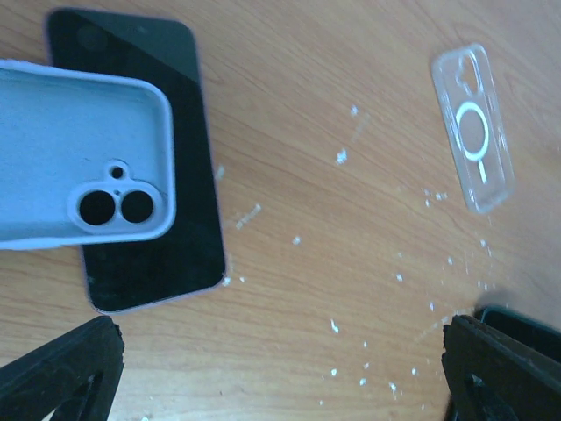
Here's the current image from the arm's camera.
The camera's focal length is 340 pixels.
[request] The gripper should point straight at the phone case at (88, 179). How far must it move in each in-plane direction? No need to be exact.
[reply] Aligning the claw with the phone case at (88, 179) in the gripper's own frame takes 0.09 m left and 0.02 m up.
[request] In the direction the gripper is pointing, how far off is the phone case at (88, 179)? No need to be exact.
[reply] Moving straight along its axis, the tool tip reaches the level of the phone case at (88, 179) after 0.08 m.
